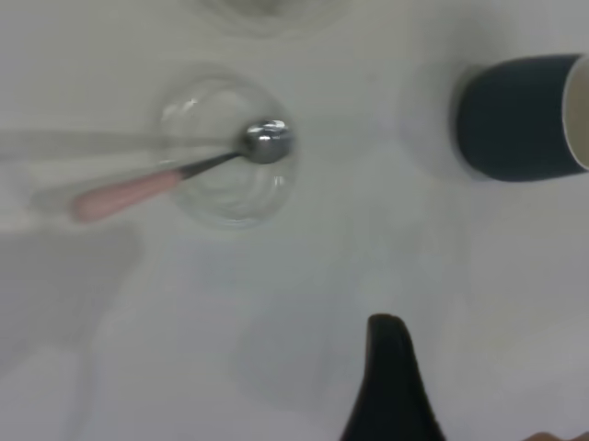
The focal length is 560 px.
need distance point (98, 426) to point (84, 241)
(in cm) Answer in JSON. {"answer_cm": 9.9}
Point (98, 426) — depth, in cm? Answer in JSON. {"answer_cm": 30.0}
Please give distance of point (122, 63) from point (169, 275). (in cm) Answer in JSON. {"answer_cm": 11.7}
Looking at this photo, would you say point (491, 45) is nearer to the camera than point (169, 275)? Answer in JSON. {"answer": false}
